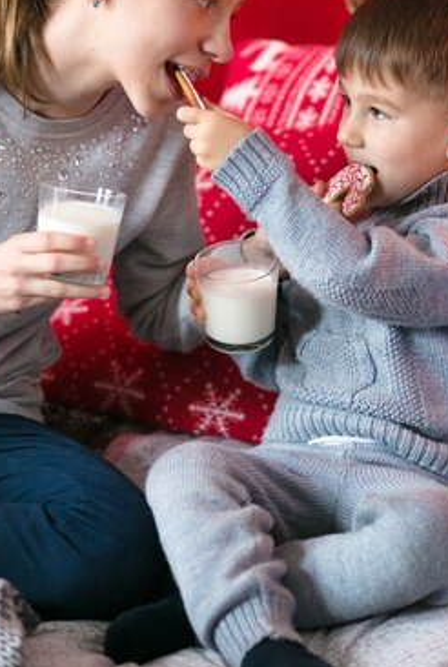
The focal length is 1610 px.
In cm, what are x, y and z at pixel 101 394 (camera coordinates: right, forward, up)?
(-18, 239, -9)

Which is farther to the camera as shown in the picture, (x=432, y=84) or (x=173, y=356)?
(x=173, y=356)

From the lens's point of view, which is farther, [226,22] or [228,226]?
[228,226]

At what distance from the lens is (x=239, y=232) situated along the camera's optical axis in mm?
2358

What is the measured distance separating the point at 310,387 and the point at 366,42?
420 millimetres

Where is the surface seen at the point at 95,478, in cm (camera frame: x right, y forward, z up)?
(-15, 193, -17)

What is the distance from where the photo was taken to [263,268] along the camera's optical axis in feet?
6.17

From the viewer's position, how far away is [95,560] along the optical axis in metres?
1.79

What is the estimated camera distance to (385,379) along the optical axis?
6.14 ft

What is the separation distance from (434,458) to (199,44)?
573 mm

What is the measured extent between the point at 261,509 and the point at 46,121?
1.97 feet

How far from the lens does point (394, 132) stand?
1913 millimetres

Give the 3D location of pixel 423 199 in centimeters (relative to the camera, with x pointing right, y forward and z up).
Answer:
(24, 196, 16)

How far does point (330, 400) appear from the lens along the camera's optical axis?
192 cm

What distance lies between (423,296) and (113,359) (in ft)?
2.31

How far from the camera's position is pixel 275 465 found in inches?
73.1

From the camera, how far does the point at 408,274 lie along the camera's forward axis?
178 centimetres

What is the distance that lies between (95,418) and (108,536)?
1.95ft

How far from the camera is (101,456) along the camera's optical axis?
6.83ft

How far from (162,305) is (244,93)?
0.42m

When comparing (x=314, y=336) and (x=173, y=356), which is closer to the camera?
(x=314, y=336)
